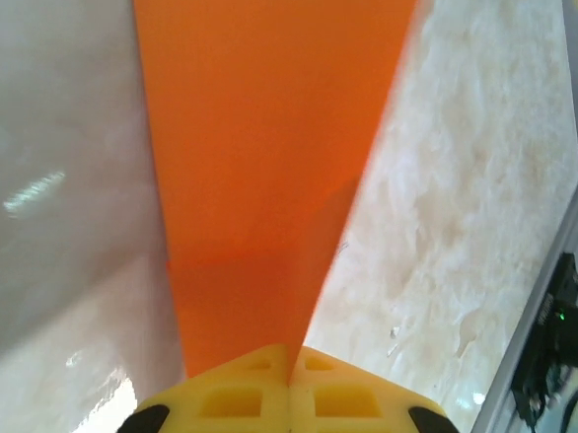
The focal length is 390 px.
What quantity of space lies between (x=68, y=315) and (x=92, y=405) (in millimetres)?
29

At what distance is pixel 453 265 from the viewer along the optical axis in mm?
265

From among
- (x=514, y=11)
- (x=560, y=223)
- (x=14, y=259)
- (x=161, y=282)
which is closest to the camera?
(x=14, y=259)

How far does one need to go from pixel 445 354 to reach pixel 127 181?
0.238 metres

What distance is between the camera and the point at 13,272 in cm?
9.8

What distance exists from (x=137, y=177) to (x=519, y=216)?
347 mm

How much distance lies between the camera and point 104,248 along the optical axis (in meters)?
0.113

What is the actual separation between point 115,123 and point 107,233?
3.3 centimetres

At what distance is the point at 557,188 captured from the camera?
435 mm

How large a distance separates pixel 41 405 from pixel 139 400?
2.8 cm

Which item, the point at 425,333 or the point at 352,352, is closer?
the point at 352,352

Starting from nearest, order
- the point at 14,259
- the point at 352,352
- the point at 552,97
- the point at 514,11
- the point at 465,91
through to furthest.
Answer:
the point at 14,259
the point at 352,352
the point at 465,91
the point at 514,11
the point at 552,97

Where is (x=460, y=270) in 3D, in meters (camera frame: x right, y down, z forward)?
(0.121, 0.038, 0.273)

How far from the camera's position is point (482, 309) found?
0.303 meters

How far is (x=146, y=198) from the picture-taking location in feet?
0.399

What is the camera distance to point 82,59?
0.108 meters

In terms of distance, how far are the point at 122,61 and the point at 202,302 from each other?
0.262ft

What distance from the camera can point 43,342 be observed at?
10.3 centimetres

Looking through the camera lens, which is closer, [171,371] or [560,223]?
[171,371]

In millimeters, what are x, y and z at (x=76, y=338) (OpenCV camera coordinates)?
(-61, 35, 109)

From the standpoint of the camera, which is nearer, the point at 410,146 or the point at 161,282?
the point at 161,282

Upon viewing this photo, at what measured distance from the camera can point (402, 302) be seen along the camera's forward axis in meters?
0.224

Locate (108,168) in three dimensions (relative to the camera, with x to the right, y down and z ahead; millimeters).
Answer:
(-53, -14, 114)
